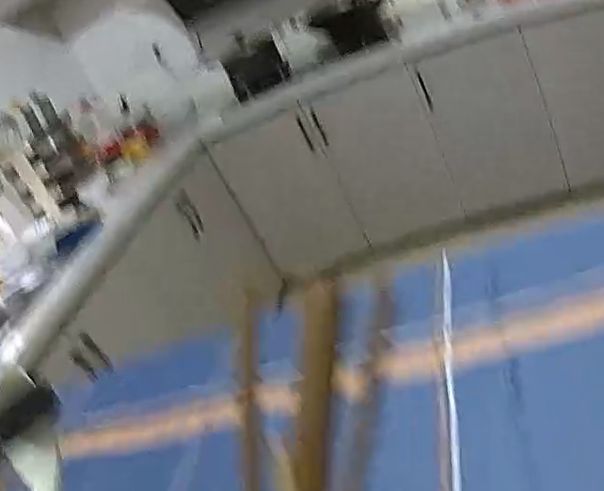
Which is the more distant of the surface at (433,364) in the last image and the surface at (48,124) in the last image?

Probably the surface at (48,124) in the last image.

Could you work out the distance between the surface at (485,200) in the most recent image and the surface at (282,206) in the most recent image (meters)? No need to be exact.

It's about 0.8 meters.

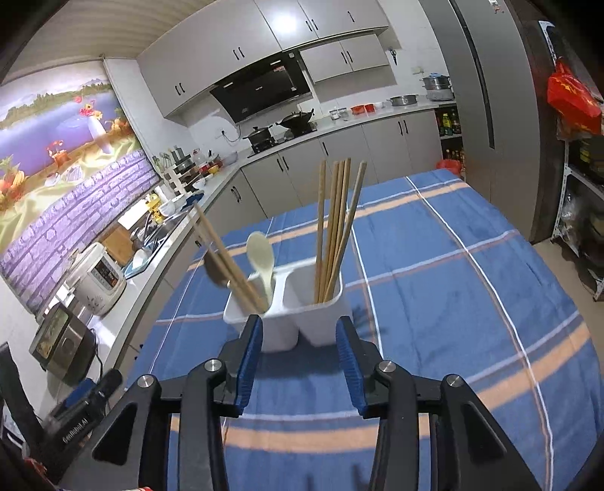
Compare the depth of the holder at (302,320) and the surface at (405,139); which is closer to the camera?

The holder at (302,320).

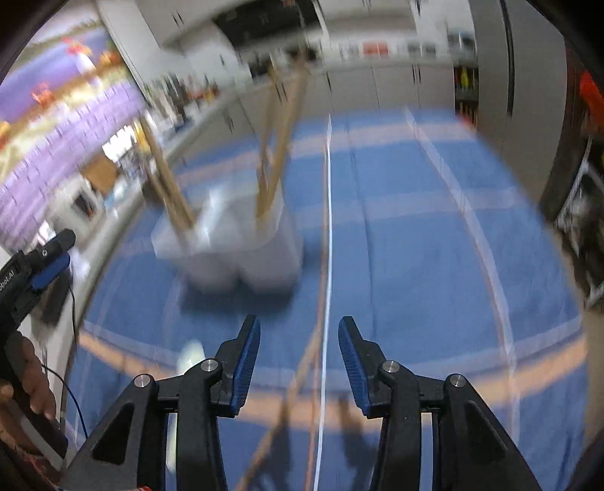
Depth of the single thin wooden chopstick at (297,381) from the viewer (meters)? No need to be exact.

I'd say 0.2 meters.

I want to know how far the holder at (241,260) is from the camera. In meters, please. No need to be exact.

Maybe 0.2 meters.

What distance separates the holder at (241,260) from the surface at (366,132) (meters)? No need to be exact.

I'd say 0.4 meters.

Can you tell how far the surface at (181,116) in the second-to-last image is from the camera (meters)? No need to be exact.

Looks like 2.1 meters.

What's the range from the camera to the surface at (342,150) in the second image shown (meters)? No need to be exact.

Depth: 1.9 meters.

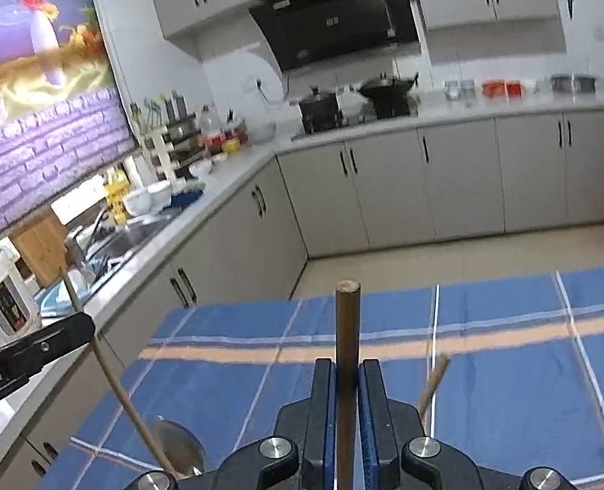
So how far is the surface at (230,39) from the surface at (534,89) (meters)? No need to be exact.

Roughly 2.0 meters in a straight line.

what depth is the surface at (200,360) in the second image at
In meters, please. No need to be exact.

About 0.4 meters.

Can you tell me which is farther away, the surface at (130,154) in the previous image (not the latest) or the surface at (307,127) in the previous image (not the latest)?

The farther one is the surface at (130,154) in the previous image (not the latest).

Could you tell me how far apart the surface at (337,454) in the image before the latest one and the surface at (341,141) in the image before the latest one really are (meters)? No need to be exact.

Approximately 0.5 meters.

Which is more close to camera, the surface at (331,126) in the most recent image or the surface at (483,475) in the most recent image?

The surface at (483,475) in the most recent image, by the look of it.

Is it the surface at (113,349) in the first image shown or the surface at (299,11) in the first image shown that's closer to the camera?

The surface at (113,349) in the first image shown, it seems.

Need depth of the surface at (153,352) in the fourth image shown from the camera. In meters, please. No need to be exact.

Approximately 0.6 meters.

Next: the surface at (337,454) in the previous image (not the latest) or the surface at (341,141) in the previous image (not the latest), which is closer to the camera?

The surface at (337,454) in the previous image (not the latest) is closest.

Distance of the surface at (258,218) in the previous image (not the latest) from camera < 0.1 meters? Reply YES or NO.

NO.

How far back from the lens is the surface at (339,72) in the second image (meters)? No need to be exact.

1.6 meters, roughly.

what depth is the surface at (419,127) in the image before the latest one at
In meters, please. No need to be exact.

That's 0.4 meters.

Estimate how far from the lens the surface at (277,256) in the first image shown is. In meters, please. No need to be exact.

About 2.3 meters from the camera.

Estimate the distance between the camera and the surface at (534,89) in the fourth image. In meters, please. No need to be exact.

The camera is 1.9 meters from the surface at (534,89) in the fourth image.

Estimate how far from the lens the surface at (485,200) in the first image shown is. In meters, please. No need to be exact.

Roughly 2.1 meters.

